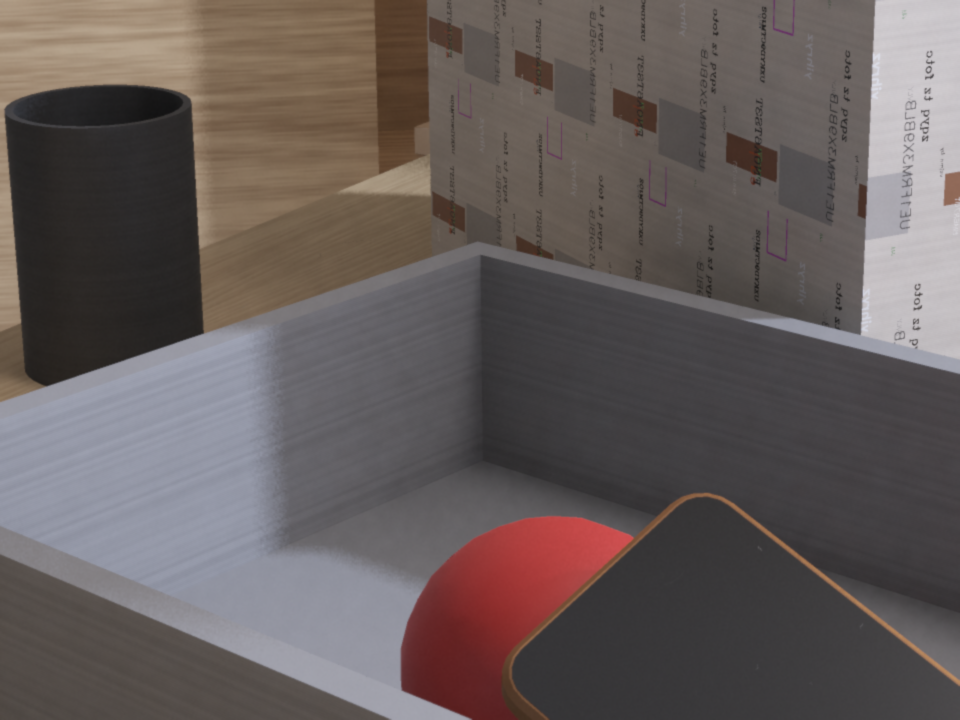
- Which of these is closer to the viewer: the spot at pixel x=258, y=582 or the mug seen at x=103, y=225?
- The spot at pixel x=258, y=582
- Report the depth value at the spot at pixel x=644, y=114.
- 816 millimeters
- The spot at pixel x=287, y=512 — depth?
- 744 millimeters
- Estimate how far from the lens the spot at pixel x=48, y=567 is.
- 560 millimeters
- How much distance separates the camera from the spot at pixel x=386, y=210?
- 1109 millimeters
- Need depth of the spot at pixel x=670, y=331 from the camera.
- 742 millimeters
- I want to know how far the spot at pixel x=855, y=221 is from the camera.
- 718 millimeters
